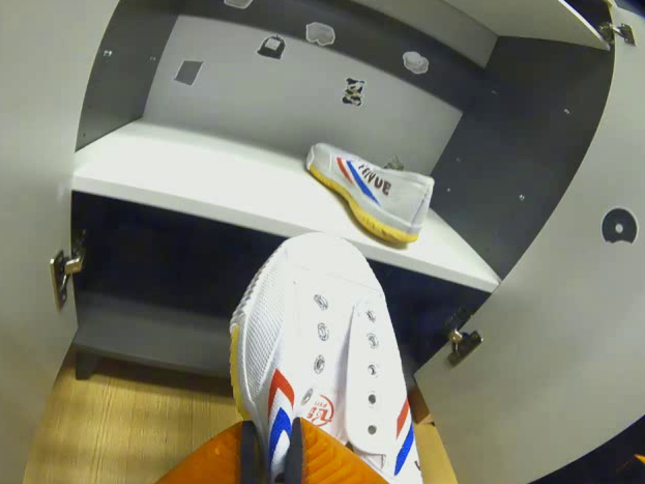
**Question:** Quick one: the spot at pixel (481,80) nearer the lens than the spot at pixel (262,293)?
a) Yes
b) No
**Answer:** b)

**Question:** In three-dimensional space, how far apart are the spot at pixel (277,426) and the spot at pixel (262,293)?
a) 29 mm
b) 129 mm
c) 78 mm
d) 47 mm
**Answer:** c)

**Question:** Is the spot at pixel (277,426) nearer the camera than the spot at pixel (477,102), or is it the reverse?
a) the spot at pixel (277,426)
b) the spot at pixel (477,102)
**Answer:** a)

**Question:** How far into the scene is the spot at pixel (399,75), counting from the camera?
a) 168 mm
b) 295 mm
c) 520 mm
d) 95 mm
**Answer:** c)

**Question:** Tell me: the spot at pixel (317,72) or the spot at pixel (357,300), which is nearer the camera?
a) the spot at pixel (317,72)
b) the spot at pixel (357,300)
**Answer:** b)

